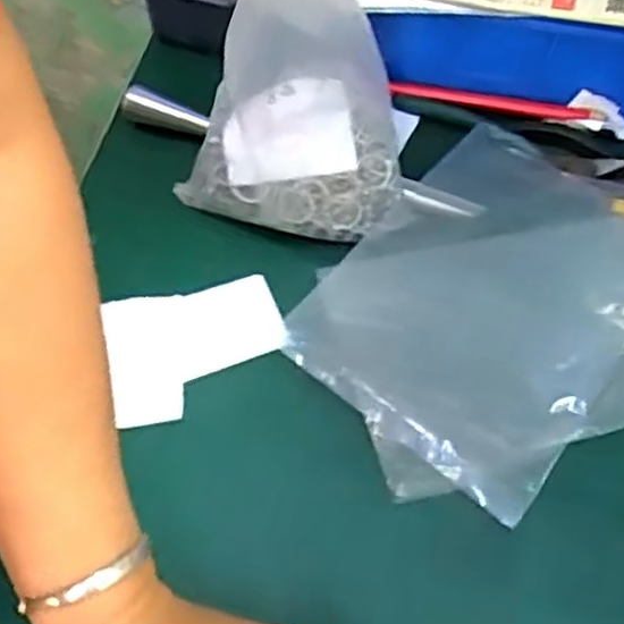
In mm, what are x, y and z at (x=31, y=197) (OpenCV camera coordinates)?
(-91, -37, 260)

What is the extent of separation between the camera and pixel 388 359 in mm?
418

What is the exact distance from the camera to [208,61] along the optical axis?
557 millimetres

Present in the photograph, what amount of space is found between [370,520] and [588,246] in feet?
0.650

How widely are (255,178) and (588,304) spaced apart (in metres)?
0.192

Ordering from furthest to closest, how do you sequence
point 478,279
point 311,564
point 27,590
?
point 478,279 → point 311,564 → point 27,590

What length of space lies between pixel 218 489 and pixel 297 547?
0.156 ft

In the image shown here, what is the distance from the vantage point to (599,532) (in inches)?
15.02

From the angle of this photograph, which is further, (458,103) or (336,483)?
(458,103)

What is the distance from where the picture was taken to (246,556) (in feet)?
1.245

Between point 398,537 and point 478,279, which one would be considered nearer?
point 398,537

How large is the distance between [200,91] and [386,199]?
203 mm

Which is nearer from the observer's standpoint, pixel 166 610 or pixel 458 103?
pixel 166 610

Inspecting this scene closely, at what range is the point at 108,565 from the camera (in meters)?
0.302

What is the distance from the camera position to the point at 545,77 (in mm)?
483

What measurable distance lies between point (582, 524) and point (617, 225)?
0.183 metres

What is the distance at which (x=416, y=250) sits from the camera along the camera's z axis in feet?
1.470

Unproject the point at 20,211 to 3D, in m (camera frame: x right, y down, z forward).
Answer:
(-0.093, -0.032, 0.257)

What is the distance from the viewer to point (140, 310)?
44.9 cm

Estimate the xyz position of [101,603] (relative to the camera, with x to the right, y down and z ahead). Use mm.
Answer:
(-78, 107, 301)

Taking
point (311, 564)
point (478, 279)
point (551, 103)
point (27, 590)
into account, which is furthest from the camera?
point (551, 103)

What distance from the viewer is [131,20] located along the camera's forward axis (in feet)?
6.004

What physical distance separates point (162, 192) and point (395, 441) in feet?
0.709
